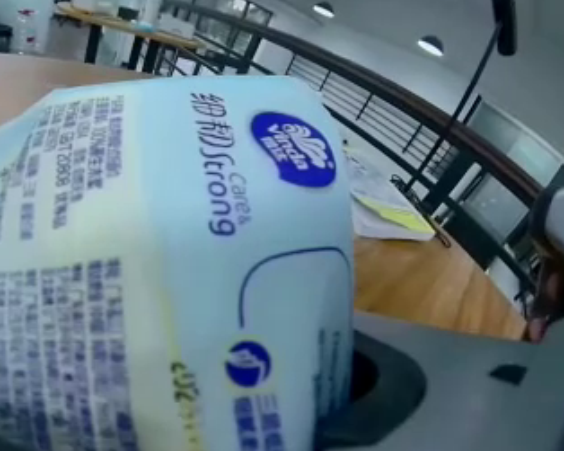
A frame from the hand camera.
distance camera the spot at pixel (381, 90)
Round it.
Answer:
Estimated at 109 centimeters.
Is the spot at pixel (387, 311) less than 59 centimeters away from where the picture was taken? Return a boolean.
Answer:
True
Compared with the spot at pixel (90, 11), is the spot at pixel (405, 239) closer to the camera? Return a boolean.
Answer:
True
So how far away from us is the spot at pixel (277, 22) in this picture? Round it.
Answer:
It's about 656 centimeters away.
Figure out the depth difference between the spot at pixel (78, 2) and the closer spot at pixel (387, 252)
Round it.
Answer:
Close to 37 centimeters.
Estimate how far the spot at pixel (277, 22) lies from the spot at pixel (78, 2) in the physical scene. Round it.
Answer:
The distance is about 743 centimeters.
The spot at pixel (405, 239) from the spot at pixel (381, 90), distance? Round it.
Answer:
Around 86 centimeters.
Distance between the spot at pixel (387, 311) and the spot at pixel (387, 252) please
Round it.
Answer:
12 centimeters or so.
